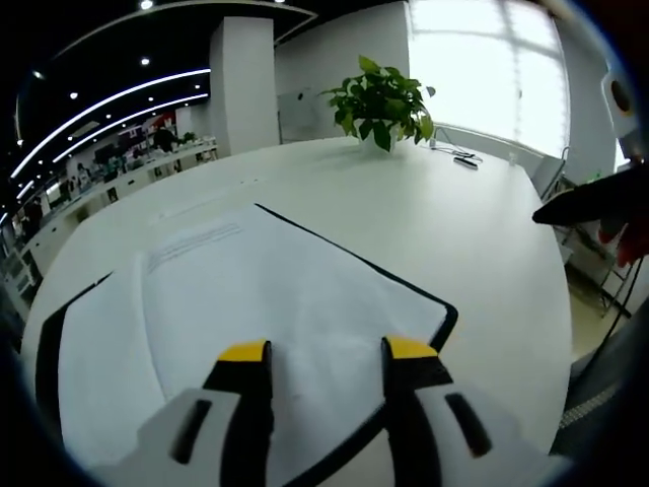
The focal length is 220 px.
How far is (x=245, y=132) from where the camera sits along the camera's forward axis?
234.6 cm

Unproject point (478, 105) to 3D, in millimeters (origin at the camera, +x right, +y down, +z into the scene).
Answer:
(1476, -1352, 1353)

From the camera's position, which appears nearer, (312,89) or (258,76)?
(258,76)

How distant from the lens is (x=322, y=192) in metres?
0.366

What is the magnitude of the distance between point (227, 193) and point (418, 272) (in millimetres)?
386

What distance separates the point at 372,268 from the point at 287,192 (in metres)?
0.244

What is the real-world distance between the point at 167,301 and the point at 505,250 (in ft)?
1.249

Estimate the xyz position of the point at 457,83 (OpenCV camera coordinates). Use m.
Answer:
(1.309, -1.599, 1.373)

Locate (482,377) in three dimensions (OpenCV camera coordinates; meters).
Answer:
(0.103, 0.090, 0.092)

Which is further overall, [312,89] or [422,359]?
[312,89]

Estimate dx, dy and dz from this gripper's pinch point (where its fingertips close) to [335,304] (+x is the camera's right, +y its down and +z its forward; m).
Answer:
(0.002, -0.015, 0.030)

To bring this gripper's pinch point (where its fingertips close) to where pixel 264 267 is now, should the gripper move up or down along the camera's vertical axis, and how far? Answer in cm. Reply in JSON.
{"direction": "up", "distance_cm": 3.7}

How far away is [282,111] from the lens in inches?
121.59

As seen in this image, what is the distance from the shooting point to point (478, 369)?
0.098m

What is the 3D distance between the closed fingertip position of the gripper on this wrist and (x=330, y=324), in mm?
17

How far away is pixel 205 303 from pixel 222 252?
0.073 metres

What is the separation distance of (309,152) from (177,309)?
726 millimetres

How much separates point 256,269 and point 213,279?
41mm

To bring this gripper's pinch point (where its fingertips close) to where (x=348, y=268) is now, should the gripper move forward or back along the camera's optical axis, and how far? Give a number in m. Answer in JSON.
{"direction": "forward", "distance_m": 0.064}

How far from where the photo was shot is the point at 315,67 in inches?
92.39

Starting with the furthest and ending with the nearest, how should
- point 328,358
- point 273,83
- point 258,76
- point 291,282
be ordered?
point 273,83, point 258,76, point 291,282, point 328,358

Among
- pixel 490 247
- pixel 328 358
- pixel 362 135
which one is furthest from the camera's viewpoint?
pixel 362 135

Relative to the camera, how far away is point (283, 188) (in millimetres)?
398

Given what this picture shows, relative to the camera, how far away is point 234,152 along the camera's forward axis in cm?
236.0

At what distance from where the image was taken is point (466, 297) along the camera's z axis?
0.154 meters

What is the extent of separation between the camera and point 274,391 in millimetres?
93
